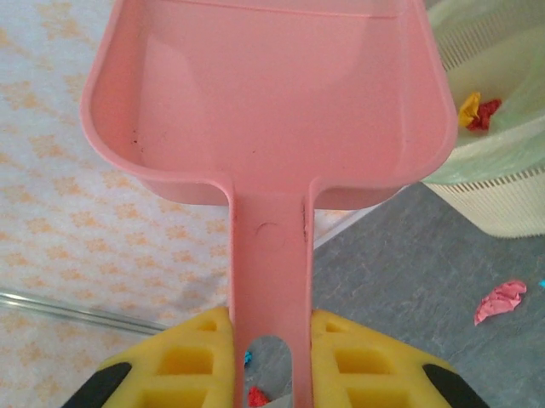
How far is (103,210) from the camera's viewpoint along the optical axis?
2.293 ft

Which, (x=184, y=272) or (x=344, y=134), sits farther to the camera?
(x=184, y=272)

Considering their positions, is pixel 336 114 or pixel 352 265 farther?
pixel 352 265

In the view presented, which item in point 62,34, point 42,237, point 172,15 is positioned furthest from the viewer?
point 42,237

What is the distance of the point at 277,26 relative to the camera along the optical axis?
0.524ft

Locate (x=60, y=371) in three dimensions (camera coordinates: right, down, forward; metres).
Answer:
(-0.547, 0.434, 0.838)

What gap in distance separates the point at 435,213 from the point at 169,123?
61.5cm

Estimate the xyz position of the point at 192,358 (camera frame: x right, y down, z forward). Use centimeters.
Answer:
(-1.8, 3.3, 7.0)

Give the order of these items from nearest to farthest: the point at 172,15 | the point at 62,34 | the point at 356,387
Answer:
the point at 356,387 < the point at 172,15 < the point at 62,34

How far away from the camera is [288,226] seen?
0.10 m

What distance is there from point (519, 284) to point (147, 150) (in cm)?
55.2

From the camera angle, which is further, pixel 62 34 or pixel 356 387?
pixel 62 34

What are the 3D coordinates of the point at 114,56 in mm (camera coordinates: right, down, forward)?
(-65, -58, 133)

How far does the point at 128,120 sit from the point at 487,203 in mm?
446

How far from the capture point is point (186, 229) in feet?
2.54

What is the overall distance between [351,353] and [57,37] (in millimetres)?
568

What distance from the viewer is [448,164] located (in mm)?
344

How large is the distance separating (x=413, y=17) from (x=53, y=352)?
3.471ft

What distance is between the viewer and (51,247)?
757 mm

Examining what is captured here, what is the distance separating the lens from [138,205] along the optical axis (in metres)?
0.70

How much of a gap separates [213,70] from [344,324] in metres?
0.12

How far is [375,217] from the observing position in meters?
0.74

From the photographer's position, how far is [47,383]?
0.80 metres
